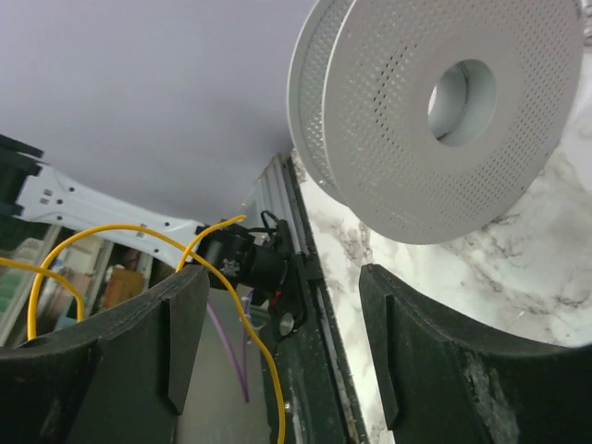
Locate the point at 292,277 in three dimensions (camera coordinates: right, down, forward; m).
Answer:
(-0.008, 0.076, 0.515)

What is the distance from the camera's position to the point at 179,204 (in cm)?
80.2

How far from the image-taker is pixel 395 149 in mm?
226

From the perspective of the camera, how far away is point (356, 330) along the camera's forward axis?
386 millimetres

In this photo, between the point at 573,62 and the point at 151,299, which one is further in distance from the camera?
the point at 573,62

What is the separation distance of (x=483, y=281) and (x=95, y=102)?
25.91 inches

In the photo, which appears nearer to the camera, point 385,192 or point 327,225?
point 385,192

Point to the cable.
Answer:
(120, 227)

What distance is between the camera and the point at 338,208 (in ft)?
1.623

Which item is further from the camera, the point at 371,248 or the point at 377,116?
the point at 371,248

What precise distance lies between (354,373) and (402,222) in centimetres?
19.2

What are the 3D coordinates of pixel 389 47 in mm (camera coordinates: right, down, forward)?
(51, -97, 199)

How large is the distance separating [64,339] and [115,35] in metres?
0.637

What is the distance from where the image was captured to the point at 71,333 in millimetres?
77

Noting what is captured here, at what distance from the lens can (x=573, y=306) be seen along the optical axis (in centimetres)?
23.2

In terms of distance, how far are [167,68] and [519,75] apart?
55.0 centimetres

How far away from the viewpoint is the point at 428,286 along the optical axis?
0.329m

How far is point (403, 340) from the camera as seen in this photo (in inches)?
3.50
